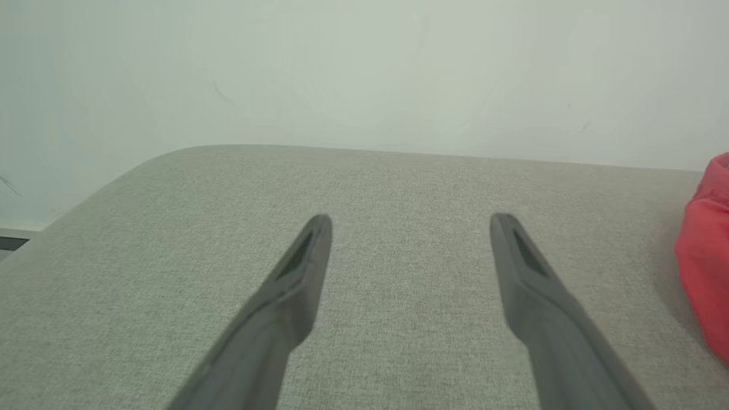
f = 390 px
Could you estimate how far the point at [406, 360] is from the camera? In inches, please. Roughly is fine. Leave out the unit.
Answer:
8
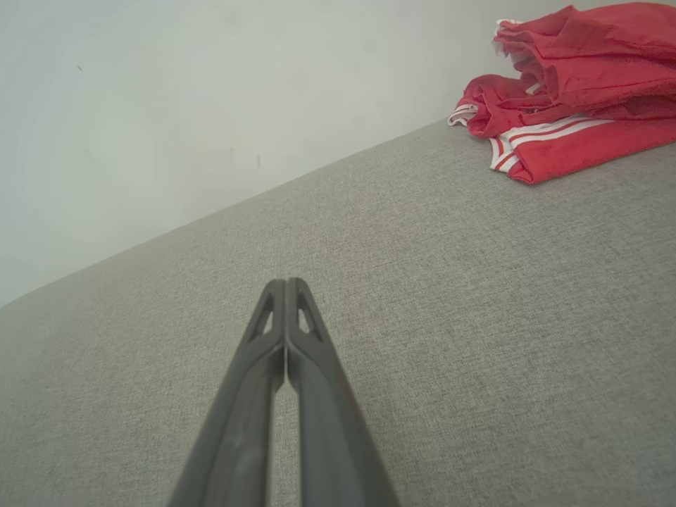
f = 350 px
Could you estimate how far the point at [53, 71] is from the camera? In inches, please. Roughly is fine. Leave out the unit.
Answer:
20
